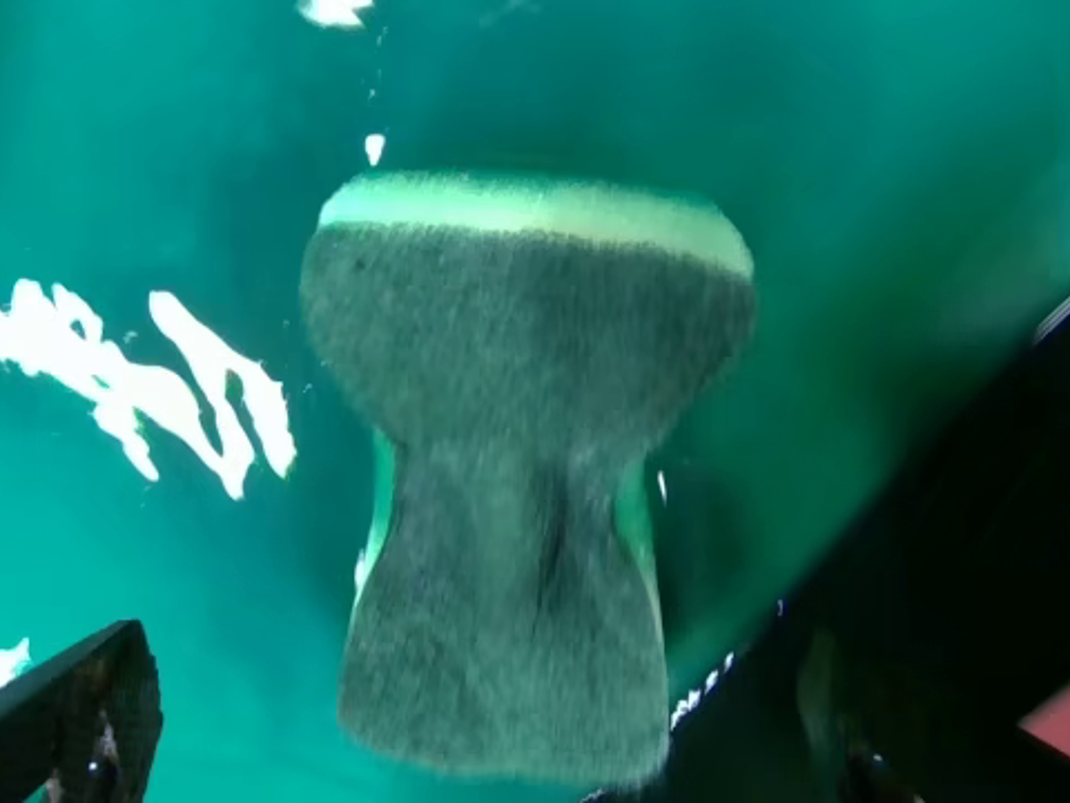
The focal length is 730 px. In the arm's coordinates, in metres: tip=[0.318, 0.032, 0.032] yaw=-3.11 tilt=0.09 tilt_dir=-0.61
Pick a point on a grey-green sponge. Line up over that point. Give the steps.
Grey-green sponge: at (524, 469)
Spot straight below the gripper: (479, 611)
Offset right in the image ≈ 0.006 m
Offset up in the image ≈ 0.023 m
Image right, in the arm's axes = (cos(yaw), sin(yaw)) = (cos(-3.11), sin(-3.11)) = (-1.000, -0.032)
Image up, in the arm's axes = (-sin(yaw), cos(yaw)) = (0.032, -1.000)
Move = offset right · image right + offset up · image up = 0.006 · (-1.000, -0.032) + 0.023 · (0.032, -1.000) = (-0.005, -0.023) m
Goal = tip + move = (0.318, 0.032) + (-0.005, -0.023) = (0.313, 0.009) m
Length of the move = √((-0.005)² + (-0.023)²) = 0.024 m
Lined up already (within 0.02 m)? 0.024 ≥ 0.02, so no
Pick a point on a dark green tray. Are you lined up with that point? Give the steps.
Dark green tray: at (34, 536)
Spot straight below the gripper: (479, 611)
Offset right in the image ≈ -0.089 m
Offset up in the image ≈ -0.012 m, after correcting for the viewing angle (in raw pixels, the point is above the landing spot)
Image right, in the arm's axes = (cos(yaw), sin(yaw)) = (cos(-3.11), sin(-3.11)) = (-1.000, -0.032)
Image up, in the arm's axes = (-sin(yaw), cos(yaw)) = (0.032, -1.000)
Move = offset right · image right + offset up · image up = -0.089 · (-1.000, -0.032) + (-0.012) · (0.032, -1.000) = (0.089, 0.015) m
Goal = tip + move = (0.318, 0.032) + (0.089, 0.015) = (0.407, 0.047) m
Length of the move = √(0.089² + 0.015²) = 0.090 m
Lined up (within 0.02 m)? 0.090 ≥ 0.02, so no
